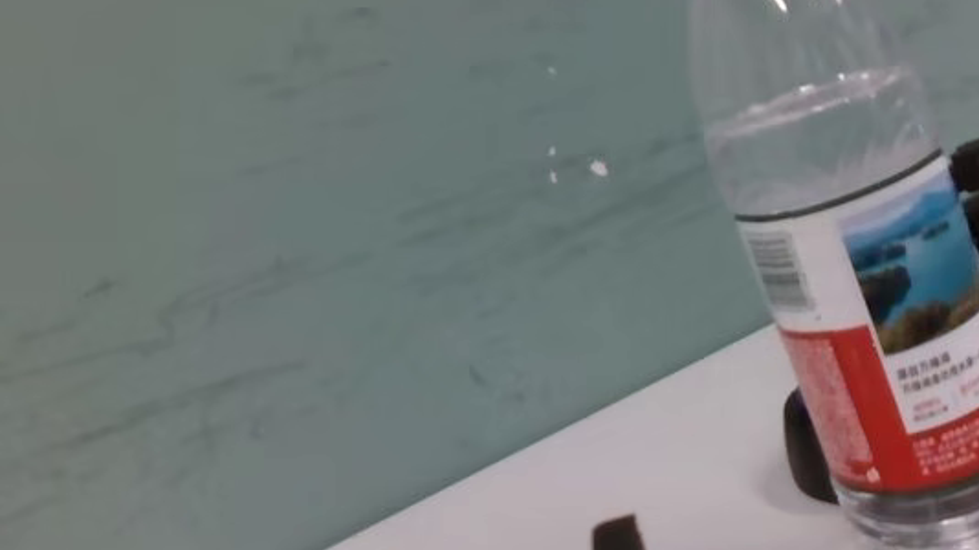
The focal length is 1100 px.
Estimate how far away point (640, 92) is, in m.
0.607
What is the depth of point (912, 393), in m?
0.310
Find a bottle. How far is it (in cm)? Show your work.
Position in the image: (829, 165)
Endpoints: (746, 243), (949, 172)
Apparent size = sqrt((949 - 746)^2 + (243 - 172)^2) = 215 px
True size ≈ 5.9 cm
Depth = focal length * true size / apparent size = 1100 * 5.9 / 215 = 30.2 cm
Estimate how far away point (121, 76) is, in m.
0.513
